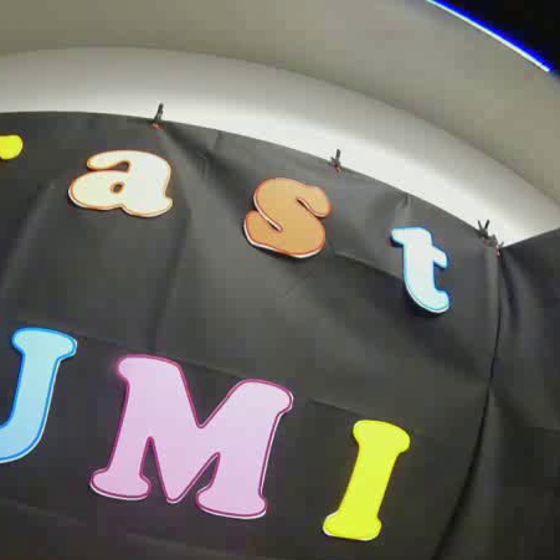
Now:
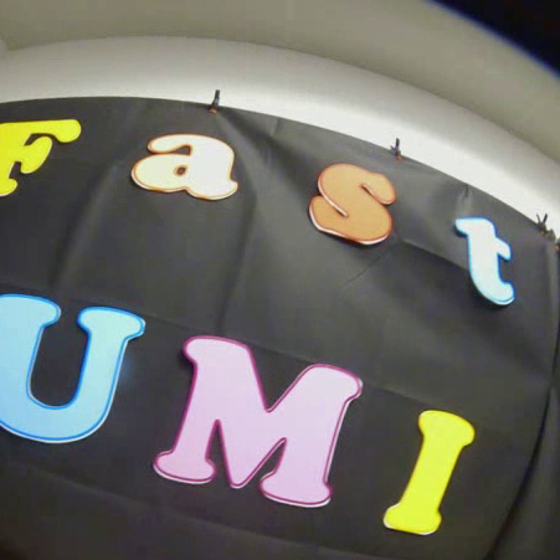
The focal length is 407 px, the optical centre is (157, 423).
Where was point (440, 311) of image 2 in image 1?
[373, 321]
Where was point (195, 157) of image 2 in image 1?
[132, 173]
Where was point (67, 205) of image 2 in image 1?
[5, 223]
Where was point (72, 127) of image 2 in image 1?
[14, 143]
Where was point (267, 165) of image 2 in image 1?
[204, 180]
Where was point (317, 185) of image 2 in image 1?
[252, 200]
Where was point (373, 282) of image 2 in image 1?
[306, 295]
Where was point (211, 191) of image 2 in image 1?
[146, 209]
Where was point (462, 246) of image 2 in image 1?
[397, 256]
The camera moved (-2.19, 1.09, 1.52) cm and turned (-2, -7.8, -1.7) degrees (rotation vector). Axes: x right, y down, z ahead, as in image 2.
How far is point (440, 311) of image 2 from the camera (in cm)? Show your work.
In image 1: (373, 321)
Lens distortion: too large to triangulate
Depth ≈ 74.7 cm
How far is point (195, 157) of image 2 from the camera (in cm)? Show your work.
In image 1: (132, 173)
Lens distortion: too large to triangulate
Depth ≈ 81.4 cm
